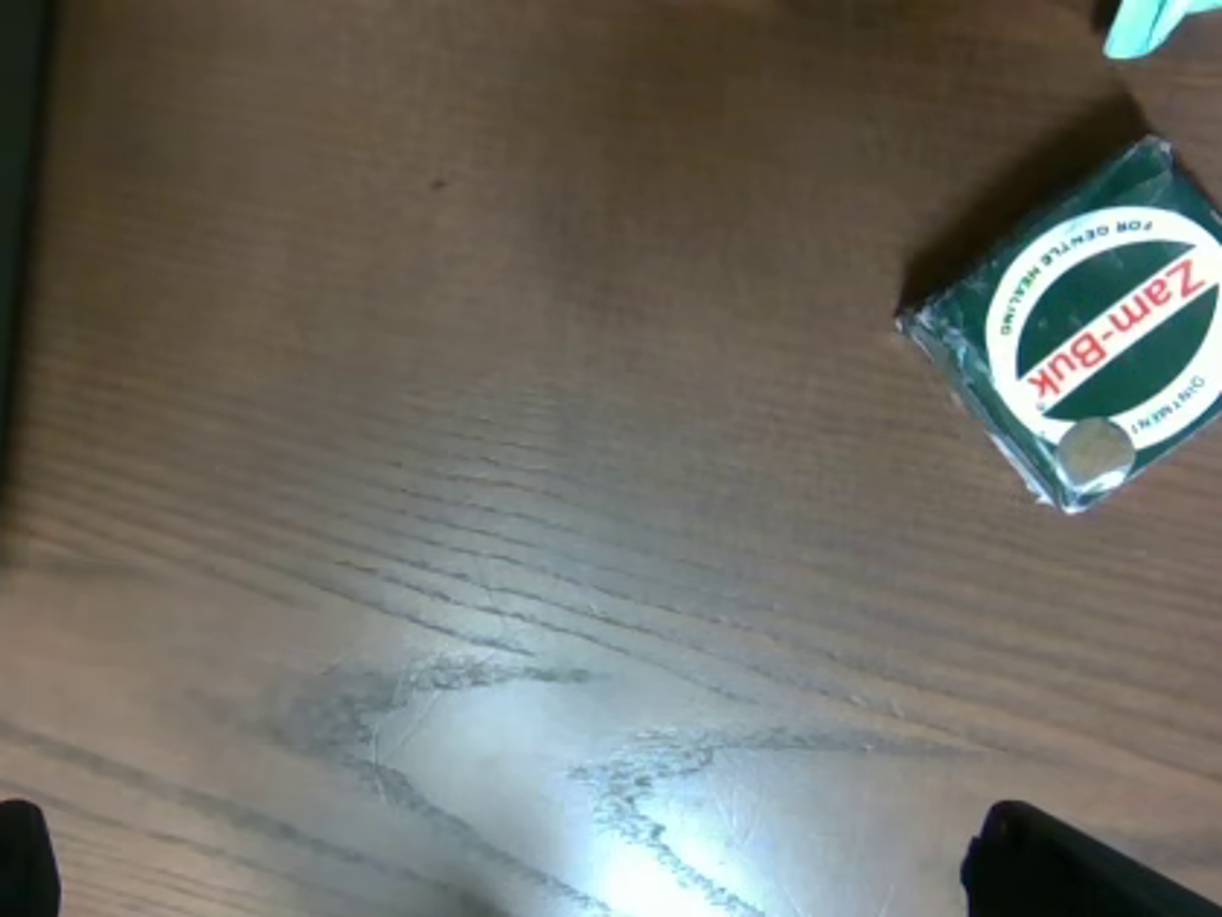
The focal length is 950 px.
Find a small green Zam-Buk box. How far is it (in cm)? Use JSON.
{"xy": [1118, 324], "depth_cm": 21.5}
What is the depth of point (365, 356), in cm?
27.1
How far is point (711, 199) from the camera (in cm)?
24.8
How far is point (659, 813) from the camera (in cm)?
28.0
